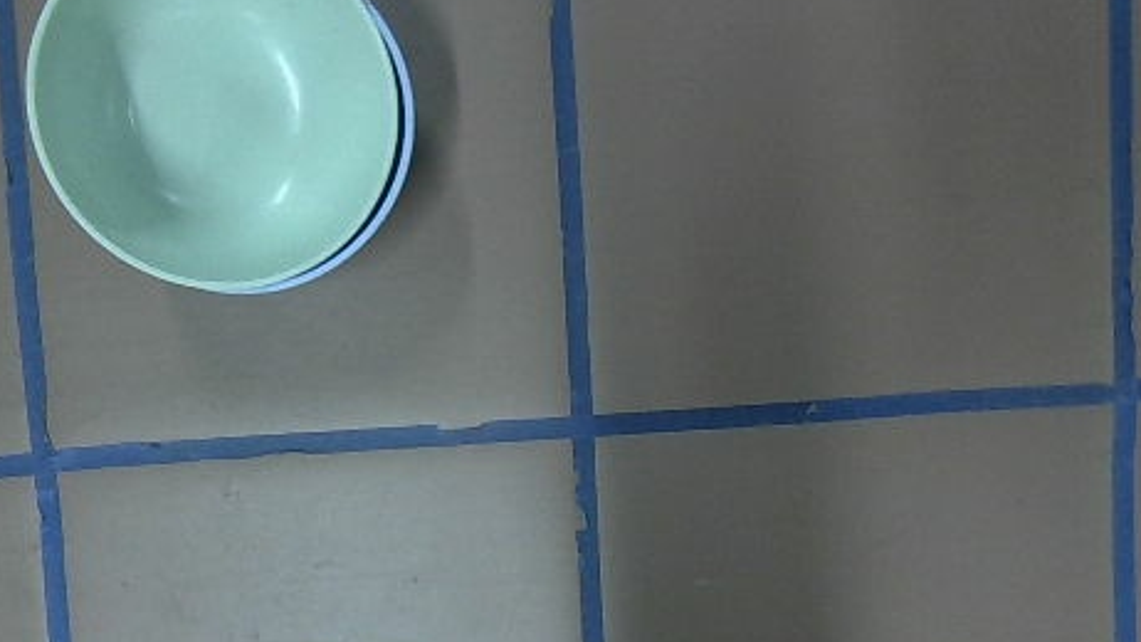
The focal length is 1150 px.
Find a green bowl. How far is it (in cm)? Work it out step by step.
Position in the image: (208, 70)
Endpoints: (50, 181), (371, 21)
Span in pixels = √((371 − 50)² + (181 − 21)²) = 359 px
Real span ≈ 13.7 cm
Distance = focal length × real span ÷ span in pixels = 1150 × 13.7 ÷ 359 = 43.9 cm
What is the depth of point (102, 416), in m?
0.513
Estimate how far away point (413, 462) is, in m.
0.514
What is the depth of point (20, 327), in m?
0.511
